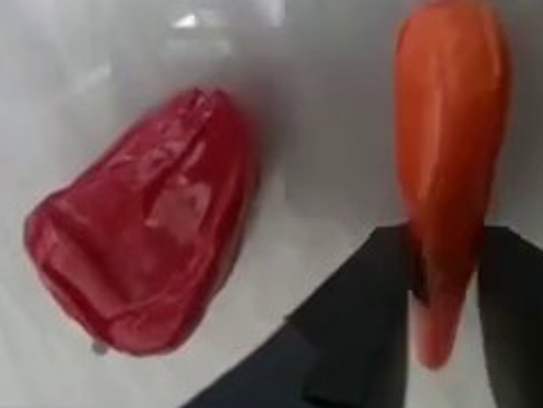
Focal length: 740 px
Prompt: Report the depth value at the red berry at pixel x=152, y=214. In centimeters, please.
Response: about 10.6 centimeters

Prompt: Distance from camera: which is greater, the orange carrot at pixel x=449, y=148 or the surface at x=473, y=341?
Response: the surface at x=473, y=341

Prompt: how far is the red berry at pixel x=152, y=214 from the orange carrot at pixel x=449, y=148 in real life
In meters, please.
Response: about 0.042 meters

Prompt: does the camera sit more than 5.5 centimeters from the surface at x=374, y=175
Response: yes

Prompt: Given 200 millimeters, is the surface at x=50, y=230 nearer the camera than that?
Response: yes

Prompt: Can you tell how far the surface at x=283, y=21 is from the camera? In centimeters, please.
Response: about 10.8 centimeters

